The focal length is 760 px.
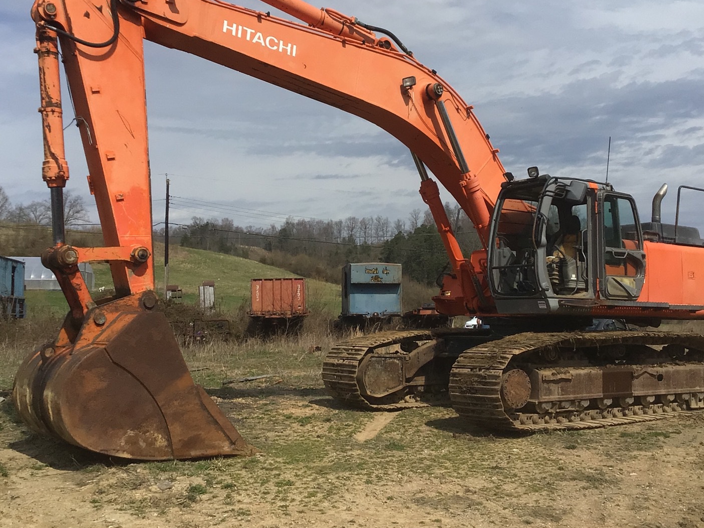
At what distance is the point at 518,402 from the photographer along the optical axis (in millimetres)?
8334

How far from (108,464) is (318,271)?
188ft

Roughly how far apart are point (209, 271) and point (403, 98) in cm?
5480

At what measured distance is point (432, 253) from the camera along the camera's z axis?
179 feet

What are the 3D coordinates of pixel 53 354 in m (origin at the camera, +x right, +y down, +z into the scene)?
(-2.52, 0.76, 6.53)

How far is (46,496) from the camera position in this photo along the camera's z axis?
5.75m

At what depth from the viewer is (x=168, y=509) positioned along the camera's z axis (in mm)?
5445

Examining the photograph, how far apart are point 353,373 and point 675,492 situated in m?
4.34

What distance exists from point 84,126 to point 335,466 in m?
3.77

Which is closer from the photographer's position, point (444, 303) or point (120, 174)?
point (120, 174)

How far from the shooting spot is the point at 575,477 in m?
6.67

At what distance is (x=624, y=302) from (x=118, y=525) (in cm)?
648

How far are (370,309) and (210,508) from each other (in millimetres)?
22626

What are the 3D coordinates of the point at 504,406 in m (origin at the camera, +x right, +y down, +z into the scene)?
(1.67, 1.55, 8.28)

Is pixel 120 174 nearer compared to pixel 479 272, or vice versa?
pixel 120 174

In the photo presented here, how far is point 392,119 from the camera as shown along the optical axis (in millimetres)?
9021

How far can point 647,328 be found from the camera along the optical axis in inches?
417

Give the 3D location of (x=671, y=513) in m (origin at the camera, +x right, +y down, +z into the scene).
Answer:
(2.35, 1.83, 5.57)

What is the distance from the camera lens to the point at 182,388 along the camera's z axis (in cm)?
635

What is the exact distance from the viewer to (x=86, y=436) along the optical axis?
233 inches

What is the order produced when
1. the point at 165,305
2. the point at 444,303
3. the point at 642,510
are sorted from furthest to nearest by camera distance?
the point at 165,305, the point at 444,303, the point at 642,510

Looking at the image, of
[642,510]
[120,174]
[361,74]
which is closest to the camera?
[642,510]

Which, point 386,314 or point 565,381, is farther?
point 386,314
